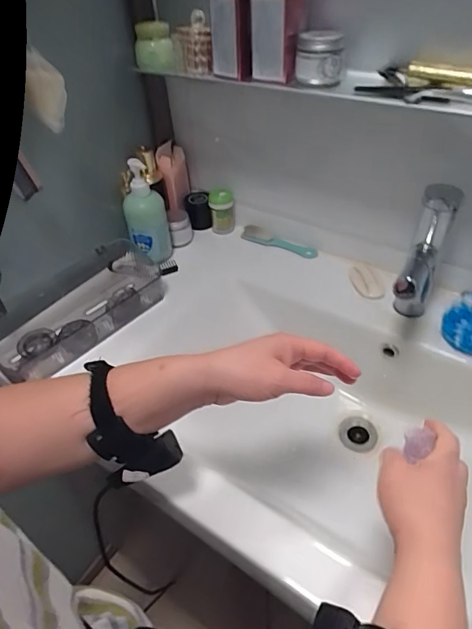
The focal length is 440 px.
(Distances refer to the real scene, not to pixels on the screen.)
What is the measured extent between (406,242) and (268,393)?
476 millimetres

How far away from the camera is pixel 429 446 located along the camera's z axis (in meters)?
0.390

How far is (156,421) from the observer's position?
1.296 ft

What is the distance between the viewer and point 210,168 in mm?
830

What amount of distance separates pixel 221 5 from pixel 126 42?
24.0 centimetres

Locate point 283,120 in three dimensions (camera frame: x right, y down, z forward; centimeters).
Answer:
(6.6, -27.1, 61.1)

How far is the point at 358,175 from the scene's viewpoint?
0.649 metres

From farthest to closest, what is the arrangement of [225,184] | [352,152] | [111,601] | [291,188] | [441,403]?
[225,184], [291,188], [441,403], [352,152], [111,601]

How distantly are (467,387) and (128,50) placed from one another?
743 millimetres

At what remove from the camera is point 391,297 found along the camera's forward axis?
0.706 metres

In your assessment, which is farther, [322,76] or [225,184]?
[225,184]

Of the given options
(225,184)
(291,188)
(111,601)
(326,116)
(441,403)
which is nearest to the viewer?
(111,601)

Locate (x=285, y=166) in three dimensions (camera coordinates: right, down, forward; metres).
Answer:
(0.080, -0.241, 0.711)

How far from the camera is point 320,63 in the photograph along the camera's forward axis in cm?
54.0

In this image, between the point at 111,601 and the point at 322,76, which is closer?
the point at 111,601

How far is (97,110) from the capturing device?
766mm

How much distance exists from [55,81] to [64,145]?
0.202 m

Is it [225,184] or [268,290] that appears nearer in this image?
[268,290]

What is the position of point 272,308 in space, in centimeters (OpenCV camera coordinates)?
(6.2, -0.9, 74.7)

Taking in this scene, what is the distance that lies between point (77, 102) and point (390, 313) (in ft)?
2.081

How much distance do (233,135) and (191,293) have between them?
276mm

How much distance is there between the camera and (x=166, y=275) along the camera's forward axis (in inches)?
31.02

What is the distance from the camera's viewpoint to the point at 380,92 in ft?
1.663
